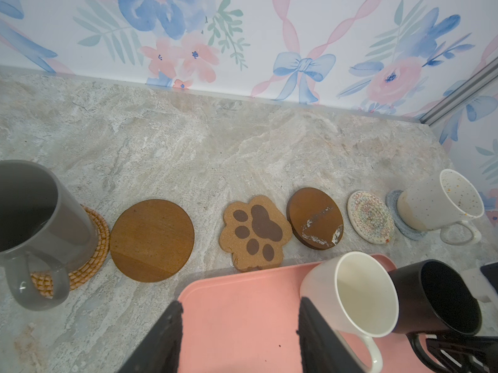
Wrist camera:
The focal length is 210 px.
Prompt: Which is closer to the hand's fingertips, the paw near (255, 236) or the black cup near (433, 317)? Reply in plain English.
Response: The paw — that one's closer.

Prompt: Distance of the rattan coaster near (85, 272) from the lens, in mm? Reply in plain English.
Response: Roughly 253 millimetres from the viewpoint.

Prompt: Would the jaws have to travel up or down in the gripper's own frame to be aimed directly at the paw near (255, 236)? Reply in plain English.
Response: The gripper should go down.

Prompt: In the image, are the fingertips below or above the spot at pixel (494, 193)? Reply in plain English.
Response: The fingertips appear below the spot at pixel (494, 193) in the image.

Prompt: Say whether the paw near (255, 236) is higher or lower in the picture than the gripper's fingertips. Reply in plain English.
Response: In the picture, the paw near (255, 236) appears higher than the gripper's fingertips.

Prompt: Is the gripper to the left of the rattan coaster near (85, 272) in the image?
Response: no

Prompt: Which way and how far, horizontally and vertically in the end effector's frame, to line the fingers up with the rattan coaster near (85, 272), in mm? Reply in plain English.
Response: It's 185 millimetres left and 111 millimetres down.

